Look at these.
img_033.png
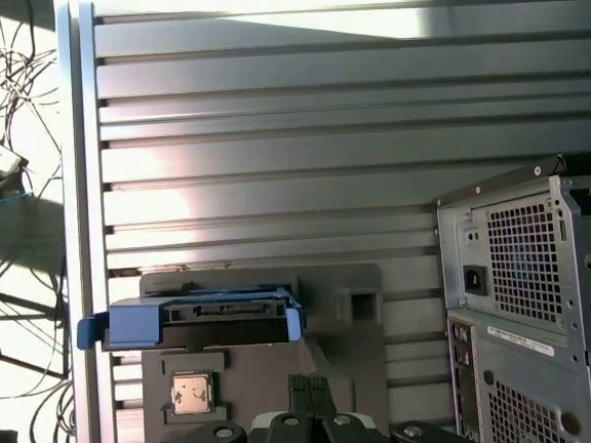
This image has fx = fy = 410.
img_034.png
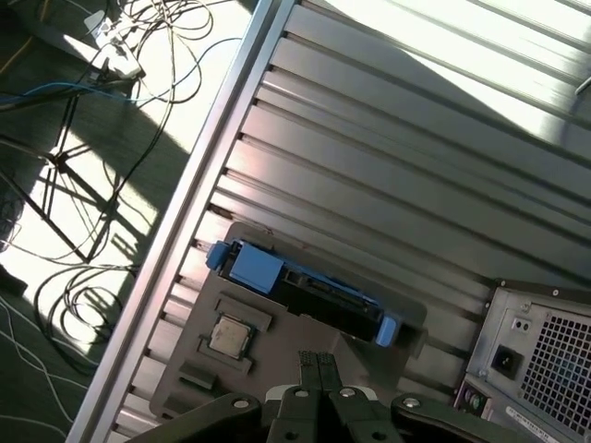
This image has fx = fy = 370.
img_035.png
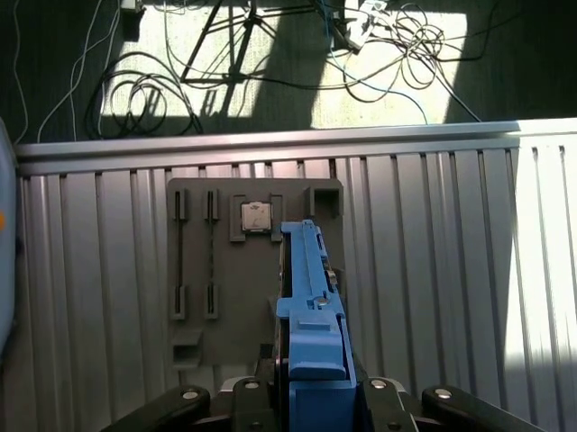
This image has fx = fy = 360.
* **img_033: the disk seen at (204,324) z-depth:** 0.214 meters
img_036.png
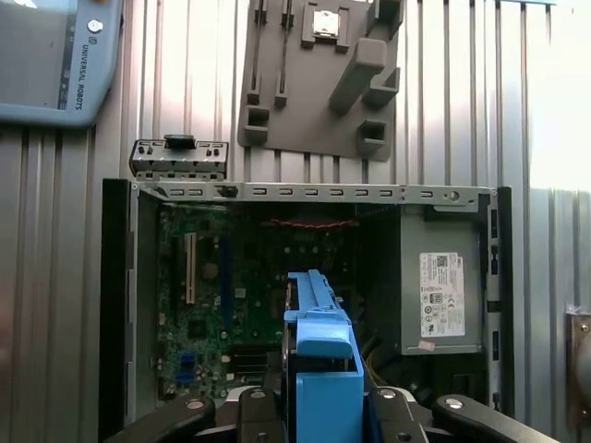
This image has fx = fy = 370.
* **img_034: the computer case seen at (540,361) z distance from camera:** 0.302 meters
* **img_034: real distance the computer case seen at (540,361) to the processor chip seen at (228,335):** 0.272 meters
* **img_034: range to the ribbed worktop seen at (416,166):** 0.383 meters
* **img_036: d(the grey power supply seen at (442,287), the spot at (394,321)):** 0.056 meters
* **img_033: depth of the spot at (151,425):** 0.346 meters
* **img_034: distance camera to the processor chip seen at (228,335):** 0.349 meters
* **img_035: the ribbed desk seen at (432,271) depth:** 0.454 meters
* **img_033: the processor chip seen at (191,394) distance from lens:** 0.340 meters
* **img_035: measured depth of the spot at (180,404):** 0.096 meters
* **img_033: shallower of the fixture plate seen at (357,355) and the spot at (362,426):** The spot at (362,426)
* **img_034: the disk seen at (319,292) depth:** 0.220 meters
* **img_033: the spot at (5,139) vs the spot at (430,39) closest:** The spot at (430,39)
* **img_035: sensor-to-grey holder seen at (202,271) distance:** 0.410 meters
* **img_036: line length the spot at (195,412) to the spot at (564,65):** 0.681 meters
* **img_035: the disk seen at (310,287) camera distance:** 0.139 meters
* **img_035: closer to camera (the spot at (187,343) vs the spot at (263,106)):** The spot at (187,343)
